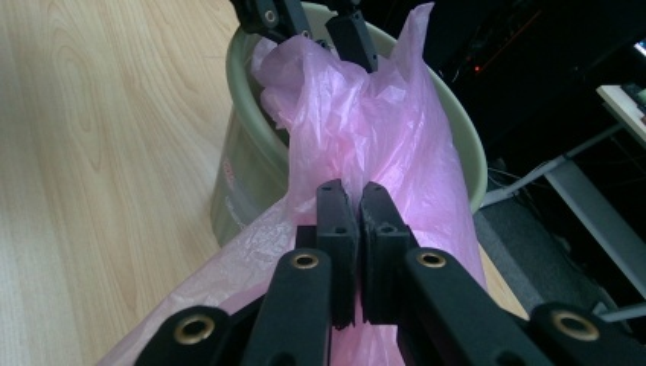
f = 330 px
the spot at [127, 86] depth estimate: 390 millimeters.
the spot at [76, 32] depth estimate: 396 millimeters.
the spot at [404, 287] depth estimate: 71 millimeters.
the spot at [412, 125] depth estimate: 146 millimeters.
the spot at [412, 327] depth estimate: 70 millimeters.
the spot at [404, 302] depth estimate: 73 millimeters.
